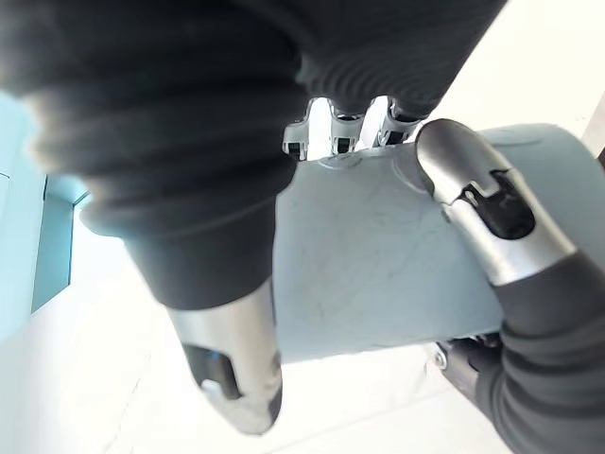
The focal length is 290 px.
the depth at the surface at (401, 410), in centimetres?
50.0 cm.

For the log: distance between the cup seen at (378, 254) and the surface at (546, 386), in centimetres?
5.1 cm.

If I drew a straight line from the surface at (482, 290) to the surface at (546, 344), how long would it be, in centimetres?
2.4 cm.

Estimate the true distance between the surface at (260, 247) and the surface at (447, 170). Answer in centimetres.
5.7 cm.

